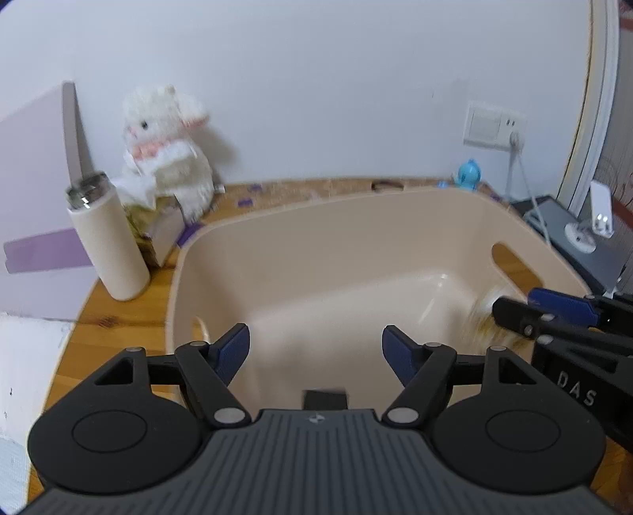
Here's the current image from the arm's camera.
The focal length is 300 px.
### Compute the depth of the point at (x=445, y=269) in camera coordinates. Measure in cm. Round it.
~33 centimetres.

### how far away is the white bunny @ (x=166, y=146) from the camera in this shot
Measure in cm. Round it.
~38 centimetres.

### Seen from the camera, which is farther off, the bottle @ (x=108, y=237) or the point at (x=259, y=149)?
The point at (x=259, y=149).

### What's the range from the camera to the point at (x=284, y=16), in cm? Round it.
~36 centimetres.

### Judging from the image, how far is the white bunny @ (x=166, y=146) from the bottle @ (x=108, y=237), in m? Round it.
~0.18 metres.

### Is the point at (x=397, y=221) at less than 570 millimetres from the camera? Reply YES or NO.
YES.

